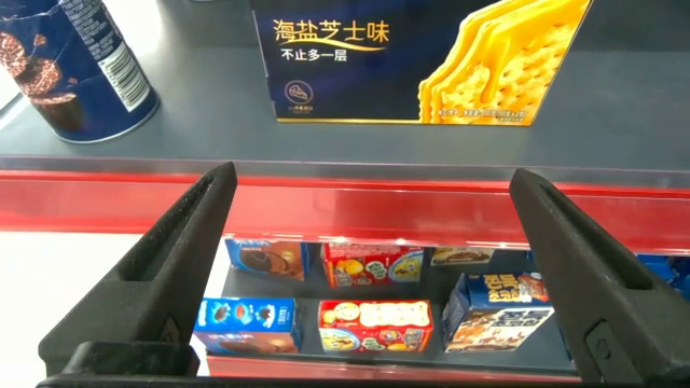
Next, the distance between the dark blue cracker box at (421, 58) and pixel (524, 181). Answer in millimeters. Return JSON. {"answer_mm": 90}
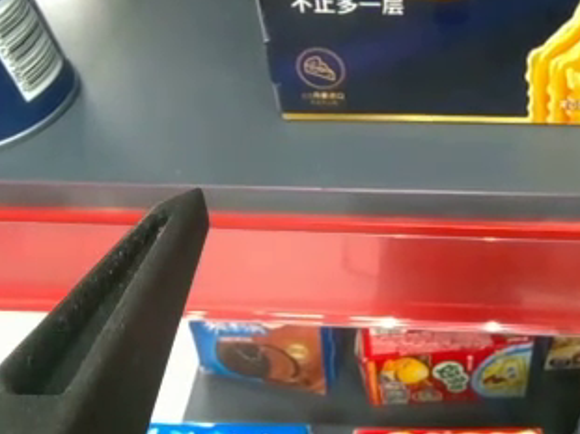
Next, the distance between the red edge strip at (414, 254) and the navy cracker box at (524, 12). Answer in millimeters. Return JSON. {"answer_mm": 78}
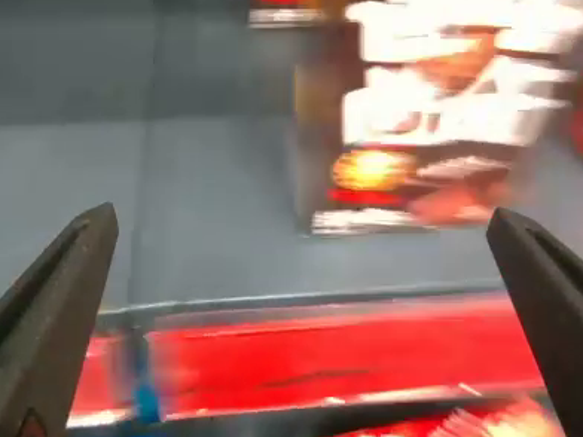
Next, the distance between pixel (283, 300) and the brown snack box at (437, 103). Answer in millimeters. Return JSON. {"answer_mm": 95}
